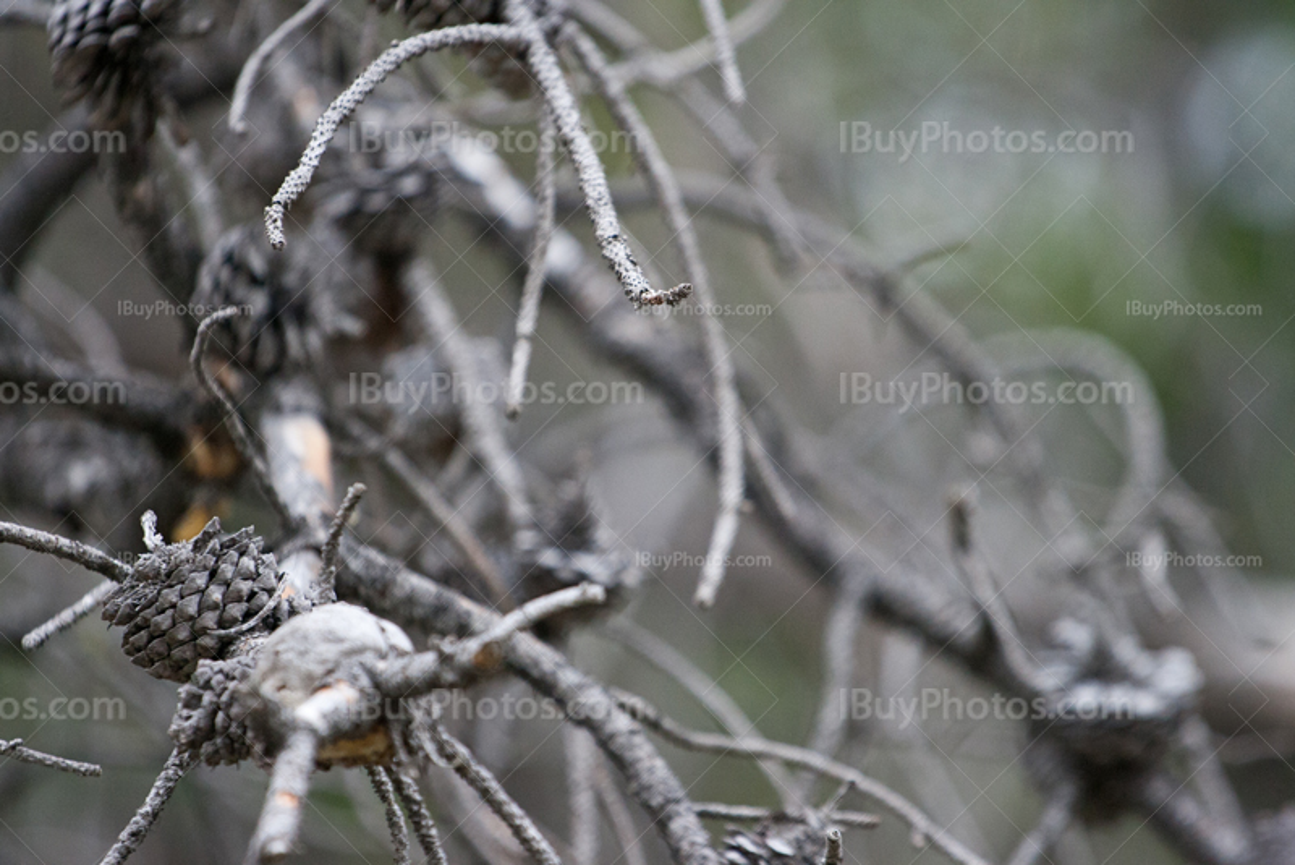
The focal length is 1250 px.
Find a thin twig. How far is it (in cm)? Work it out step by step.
Pixel: (706, 297)
Edge pixels: (580, 29), (711, 603)
Size in the image = √((711 - 580)² + (603 - 29)²) = 589 px
Actual size ≈ 14.0 cm
Depth = focal length × actual size / size in the image = 1250 × 14.0 / 589 = 29.7 cm
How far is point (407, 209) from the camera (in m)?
0.42
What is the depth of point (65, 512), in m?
0.46
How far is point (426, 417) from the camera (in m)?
0.43
